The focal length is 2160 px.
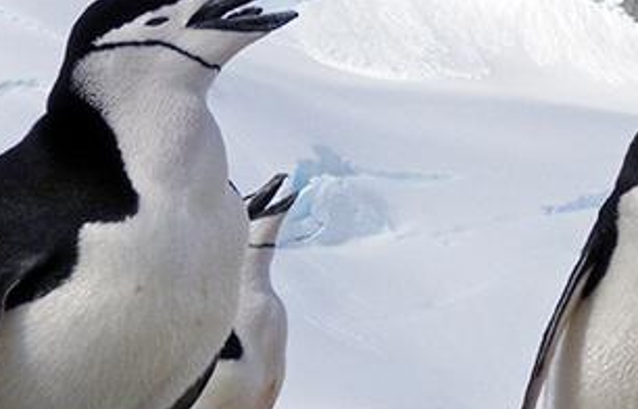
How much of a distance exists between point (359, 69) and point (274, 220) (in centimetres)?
5202

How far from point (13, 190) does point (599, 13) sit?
7377 cm

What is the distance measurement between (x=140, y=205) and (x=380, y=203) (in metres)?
30.2

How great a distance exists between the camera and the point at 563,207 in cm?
3752

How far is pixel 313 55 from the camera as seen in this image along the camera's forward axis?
60.5m

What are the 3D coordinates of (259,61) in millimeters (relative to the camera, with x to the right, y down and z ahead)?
(-1398, -3360, 50778)

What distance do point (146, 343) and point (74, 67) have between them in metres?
0.61

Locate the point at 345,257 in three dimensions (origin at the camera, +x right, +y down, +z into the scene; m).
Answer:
(0.39, 0.79, 32.30)

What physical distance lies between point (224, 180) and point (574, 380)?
6.12ft

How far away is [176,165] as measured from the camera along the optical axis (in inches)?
165

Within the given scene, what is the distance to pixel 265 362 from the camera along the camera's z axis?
26.3ft

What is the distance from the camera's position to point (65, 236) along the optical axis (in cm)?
413

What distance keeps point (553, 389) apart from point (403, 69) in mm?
57754

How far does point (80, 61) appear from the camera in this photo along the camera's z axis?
4.35 meters

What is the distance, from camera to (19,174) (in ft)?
14.2

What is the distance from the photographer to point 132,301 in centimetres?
407

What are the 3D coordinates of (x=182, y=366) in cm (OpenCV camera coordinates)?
(-26, 31, 419)

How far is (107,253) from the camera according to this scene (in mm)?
4091
